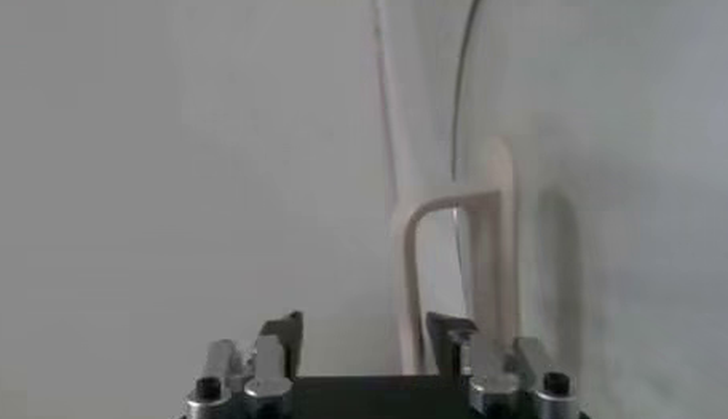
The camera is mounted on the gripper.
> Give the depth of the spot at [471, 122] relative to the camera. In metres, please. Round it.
0.32 metres.
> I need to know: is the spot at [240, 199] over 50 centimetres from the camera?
Yes.
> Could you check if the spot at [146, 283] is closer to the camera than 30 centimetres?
No.
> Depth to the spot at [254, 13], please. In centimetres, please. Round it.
58 centimetres.
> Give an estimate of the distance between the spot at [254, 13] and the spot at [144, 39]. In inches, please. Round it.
5 inches.
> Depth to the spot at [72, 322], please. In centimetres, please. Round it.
61 centimetres.
